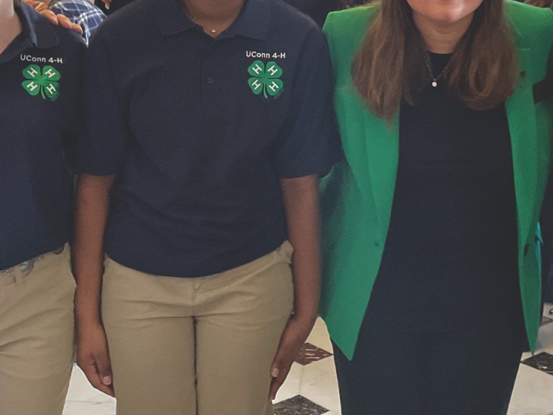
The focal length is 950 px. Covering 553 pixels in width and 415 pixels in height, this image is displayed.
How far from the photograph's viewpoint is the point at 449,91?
177cm

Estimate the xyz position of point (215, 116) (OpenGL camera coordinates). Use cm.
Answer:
(-11, 17, -179)

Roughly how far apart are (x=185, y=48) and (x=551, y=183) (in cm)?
146

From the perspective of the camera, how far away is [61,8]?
368 cm

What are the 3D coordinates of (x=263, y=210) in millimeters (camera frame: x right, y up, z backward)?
(-24, -4, -1880)

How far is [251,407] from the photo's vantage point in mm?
1945

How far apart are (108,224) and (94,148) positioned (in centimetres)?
17

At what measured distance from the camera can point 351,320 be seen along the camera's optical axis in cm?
186

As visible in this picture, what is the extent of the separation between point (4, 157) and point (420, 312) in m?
0.83

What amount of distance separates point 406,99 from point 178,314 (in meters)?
0.60

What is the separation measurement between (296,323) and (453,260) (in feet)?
1.18

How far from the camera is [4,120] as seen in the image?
1798mm

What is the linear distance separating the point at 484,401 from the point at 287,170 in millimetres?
590

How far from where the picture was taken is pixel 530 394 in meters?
3.50

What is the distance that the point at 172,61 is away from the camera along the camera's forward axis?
1784 millimetres

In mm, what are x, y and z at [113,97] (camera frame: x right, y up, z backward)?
(-308, 210, -1805)

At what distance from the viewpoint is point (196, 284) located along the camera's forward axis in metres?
1.86

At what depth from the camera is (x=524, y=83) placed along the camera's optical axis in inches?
70.6
